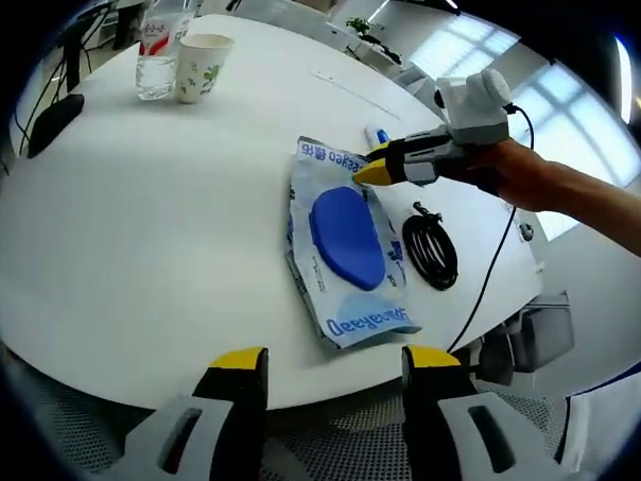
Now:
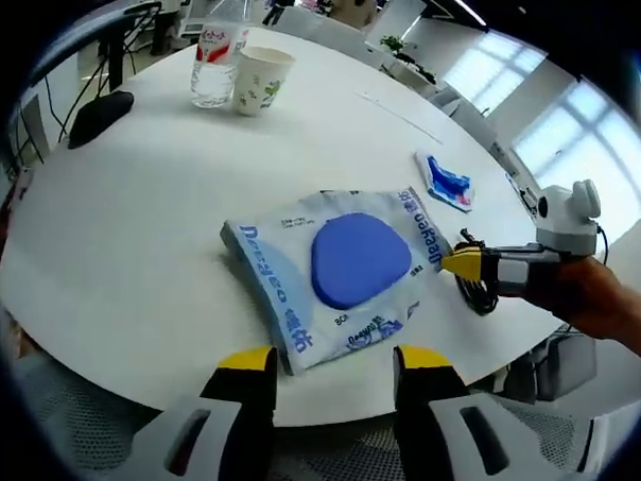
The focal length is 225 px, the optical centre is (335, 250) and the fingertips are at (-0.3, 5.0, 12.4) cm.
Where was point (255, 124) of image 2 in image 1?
[197, 111]
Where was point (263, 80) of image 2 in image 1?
[201, 66]
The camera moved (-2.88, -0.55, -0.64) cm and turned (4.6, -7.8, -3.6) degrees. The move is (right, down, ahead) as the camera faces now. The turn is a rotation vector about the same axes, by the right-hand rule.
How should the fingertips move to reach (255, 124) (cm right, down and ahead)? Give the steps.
Same point in image 1: (197, 111)
Lens distortion: too large to triangulate
Depth by eye ≈ 21.9 cm
Right of the camera ≈ -9.4 cm
Down from the camera ≈ -14.6 cm
Offset = (right, down, depth) − fingertips = (-9.4, -14.6, 21.9) − (-0.3, 5.0, 12.4) = (-9.1, -19.6, 9.5) cm
Is that point where the fingertips would close? no
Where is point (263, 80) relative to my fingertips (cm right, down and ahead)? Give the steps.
Same point in image 1: (201, 66)
Lens distortion: too large to triangulate
Depth by eye ≈ 17.8 cm
Right of the camera ≈ -7.7 cm
Down from the camera ≈ -18.1 cm
Offset = (right, down, depth) − fingertips = (-7.7, -18.1, 17.8) − (-0.3, 5.0, 12.4) = (-7.4, -23.1, 5.4) cm
Is that point where the fingertips would close? no
